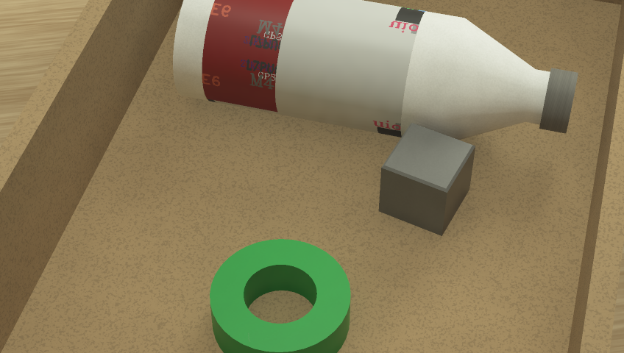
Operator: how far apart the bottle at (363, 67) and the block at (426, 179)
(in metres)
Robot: 0.063 m.
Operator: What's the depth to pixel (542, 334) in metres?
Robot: 0.551 m.
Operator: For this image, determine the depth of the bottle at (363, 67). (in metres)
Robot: 0.591 m.
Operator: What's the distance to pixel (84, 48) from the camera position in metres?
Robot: 0.572 m.
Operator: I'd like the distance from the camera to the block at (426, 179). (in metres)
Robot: 0.569 m.
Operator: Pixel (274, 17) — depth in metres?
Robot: 0.601 m.
